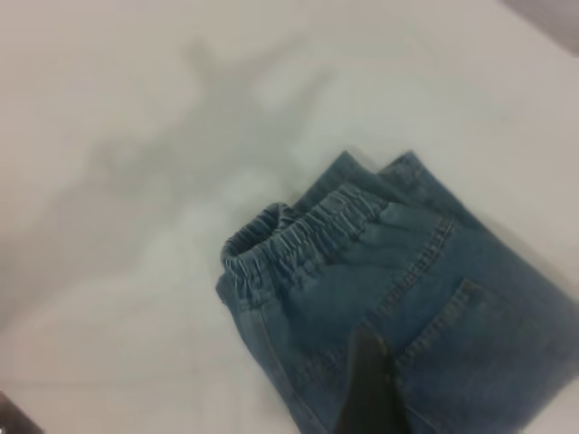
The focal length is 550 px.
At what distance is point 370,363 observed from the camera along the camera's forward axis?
106 millimetres

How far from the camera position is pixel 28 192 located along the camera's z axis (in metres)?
0.50

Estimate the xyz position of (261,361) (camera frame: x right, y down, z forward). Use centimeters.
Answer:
(-2.0, 11.8, 46.7)

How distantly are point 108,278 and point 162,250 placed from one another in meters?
0.05

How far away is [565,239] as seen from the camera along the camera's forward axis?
492mm

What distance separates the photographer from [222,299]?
0.48m

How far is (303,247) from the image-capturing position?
1.553 ft

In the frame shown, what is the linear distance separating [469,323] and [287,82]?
0.886 feet

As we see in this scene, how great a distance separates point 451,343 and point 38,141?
16.08 inches

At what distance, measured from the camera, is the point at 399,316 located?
0.46m

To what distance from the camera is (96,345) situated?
0.48m

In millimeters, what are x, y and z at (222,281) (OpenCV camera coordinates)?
(-55, 51, 479)

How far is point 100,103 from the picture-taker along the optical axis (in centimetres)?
51.9

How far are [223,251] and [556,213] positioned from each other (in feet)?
0.98

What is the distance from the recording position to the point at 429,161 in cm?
50.2

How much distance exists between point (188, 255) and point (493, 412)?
287 mm

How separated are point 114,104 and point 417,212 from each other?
0.972 feet

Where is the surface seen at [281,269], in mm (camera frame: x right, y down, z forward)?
(-3, 41, 470)
